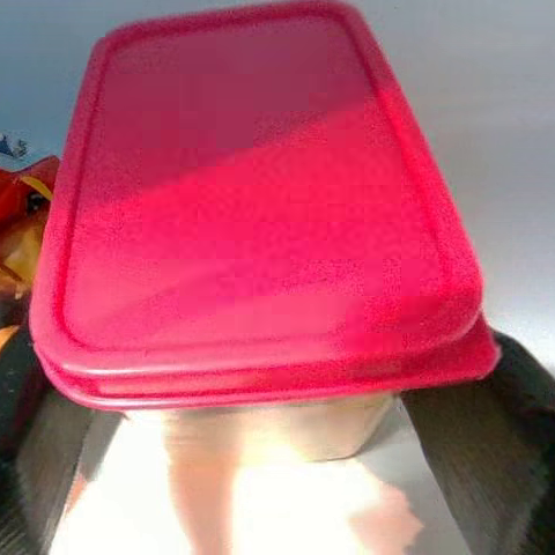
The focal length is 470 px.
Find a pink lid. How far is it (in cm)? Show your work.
Pixel: (256, 242)
Opposite edges: (47, 226), (443, 185)
Span in the image = sqrt((443 - 47)^2 + (226 - 185)^2) = 398 px
Actual span ≈ 6.0 cm
Distance = focal length * actual span / span in the image = 470 * 6.0 / 398 = 7.1 cm
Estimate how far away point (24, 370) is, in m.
0.068
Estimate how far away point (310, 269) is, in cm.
6.3
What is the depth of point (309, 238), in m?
0.066
